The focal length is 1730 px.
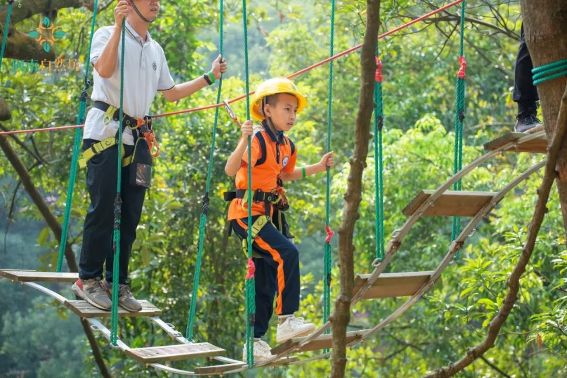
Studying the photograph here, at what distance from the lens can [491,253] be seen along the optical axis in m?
11.5

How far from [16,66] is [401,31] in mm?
8116

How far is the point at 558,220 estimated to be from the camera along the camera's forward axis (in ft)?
45.3

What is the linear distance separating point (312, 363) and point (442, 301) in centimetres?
817

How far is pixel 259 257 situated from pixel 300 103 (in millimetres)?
684

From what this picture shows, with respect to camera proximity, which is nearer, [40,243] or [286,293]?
[286,293]

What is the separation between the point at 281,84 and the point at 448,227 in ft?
50.9

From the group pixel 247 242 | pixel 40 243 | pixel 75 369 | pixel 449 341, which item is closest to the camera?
pixel 247 242

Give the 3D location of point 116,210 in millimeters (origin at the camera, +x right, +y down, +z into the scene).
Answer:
(-622, 79, 6422)

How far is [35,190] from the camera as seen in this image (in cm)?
1203

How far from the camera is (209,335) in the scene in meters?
15.3

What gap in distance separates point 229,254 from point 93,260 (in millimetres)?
8924

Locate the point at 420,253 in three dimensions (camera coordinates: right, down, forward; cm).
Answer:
(150, 71, 1895)

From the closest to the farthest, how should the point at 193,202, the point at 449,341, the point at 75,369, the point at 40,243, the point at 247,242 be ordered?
the point at 247,242
the point at 40,243
the point at 193,202
the point at 449,341
the point at 75,369

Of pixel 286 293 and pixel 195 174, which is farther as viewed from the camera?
pixel 195 174

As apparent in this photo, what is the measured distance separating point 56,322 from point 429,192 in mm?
25613

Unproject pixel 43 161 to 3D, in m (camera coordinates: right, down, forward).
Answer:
(-1.87, -0.21, 13.45)

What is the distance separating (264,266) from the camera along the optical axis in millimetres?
7172

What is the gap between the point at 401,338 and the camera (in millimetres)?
21391

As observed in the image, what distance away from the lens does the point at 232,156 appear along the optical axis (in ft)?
21.7

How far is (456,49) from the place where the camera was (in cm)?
2319

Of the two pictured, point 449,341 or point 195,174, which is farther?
point 449,341

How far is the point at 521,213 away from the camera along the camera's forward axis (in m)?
14.9
